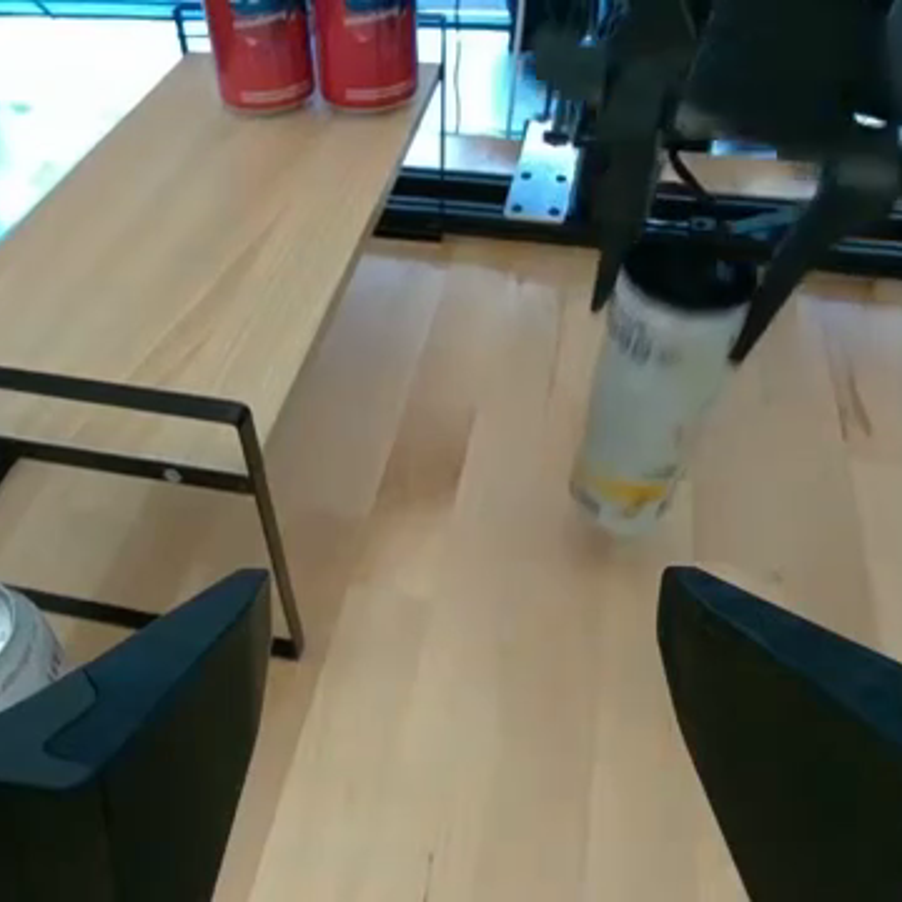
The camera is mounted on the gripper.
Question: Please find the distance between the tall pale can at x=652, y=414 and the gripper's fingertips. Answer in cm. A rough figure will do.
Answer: 28 cm.

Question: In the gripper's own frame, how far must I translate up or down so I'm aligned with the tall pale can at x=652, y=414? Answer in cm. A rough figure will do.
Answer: 5 cm down.

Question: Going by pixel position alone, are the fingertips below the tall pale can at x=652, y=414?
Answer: Yes.

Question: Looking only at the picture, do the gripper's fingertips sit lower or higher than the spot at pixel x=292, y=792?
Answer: Higher.

